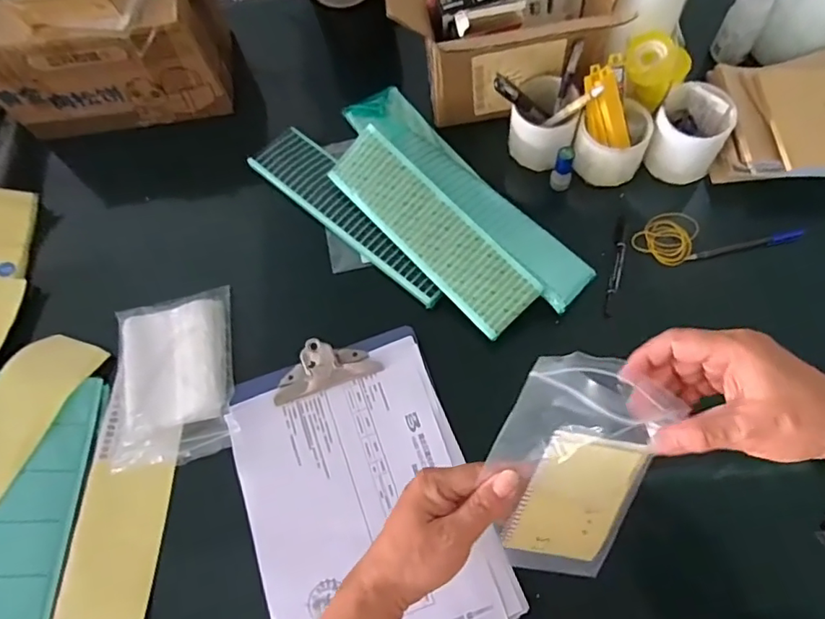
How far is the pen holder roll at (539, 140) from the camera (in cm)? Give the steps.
Edge pixels: (542, 74), (542, 172)
Real size across the view ≈ 12.3 cm
Size in pixels = 172 − 74 = 98 px
Focal length ≈ 550 px
Depth = focal length × real size ÷ size in pixels = 550 × 12.3 ÷ 98 = 69.0 cm
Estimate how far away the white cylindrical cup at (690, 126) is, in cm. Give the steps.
Edge pixels: (716, 85), (658, 179)
Real size across the view ≈ 13.5 cm
Size in pixels = √((716 − 658)² + (179 − 85)²) = 110 px
Depth = focal length × real size ÷ size in pixels = 550 × 13.5 ÷ 110 = 67.5 cm
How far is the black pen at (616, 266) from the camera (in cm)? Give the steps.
Edge pixels: (624, 214), (609, 315)
Real size across the view ≈ 12.2 cm
Size in pixels = √((624 − 609)² + (315 − 214)²) = 102 px
Depth = focal length × real size ÷ size in pixels = 550 × 12.2 ÷ 102 = 65.8 cm
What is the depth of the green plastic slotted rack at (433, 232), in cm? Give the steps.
Edge pixels: (350, 147), (517, 317)
Real size across the view ≈ 27.4 cm
Size in pixels = √((517 − 350)² + (317 − 147)²) = 238 px
Depth = focal length × real size ÷ size in pixels = 550 × 27.4 ÷ 238 = 63.3 cm
